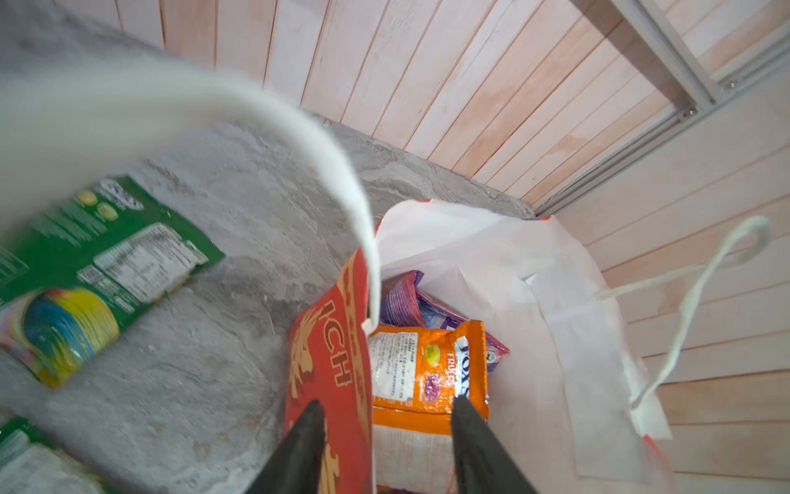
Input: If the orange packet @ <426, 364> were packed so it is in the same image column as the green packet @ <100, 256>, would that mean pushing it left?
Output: yes
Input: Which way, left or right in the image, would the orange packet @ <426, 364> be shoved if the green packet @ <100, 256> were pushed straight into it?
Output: right
